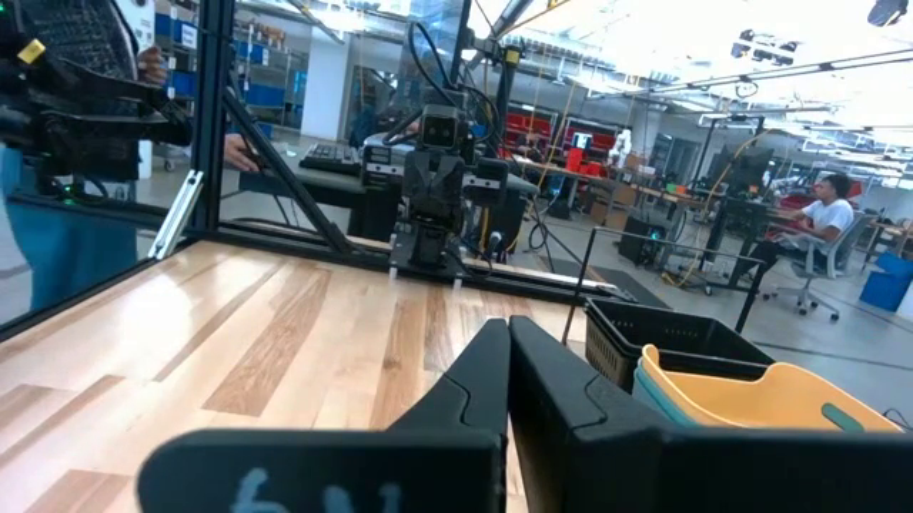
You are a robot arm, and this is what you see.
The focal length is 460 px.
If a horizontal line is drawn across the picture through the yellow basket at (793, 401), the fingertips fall above it.
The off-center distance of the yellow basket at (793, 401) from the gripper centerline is 251 millimeters to the right.
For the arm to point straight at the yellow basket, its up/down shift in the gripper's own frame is 176 millimeters down.
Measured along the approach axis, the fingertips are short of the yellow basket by 203 millimeters.
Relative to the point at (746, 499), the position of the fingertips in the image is higher.
